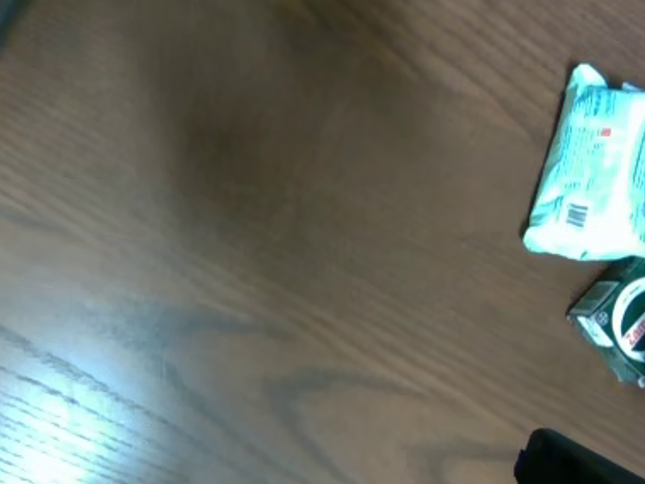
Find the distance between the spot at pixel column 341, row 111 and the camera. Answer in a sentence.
The depth at the spot at pixel column 341, row 111 is 13.9in.

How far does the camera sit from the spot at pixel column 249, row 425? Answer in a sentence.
Judging by eye, the spot at pixel column 249, row 425 is 13.1in from the camera.

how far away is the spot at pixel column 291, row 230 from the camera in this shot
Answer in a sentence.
Judging by eye, the spot at pixel column 291, row 230 is 13.5in from the camera.

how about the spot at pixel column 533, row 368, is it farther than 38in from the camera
no

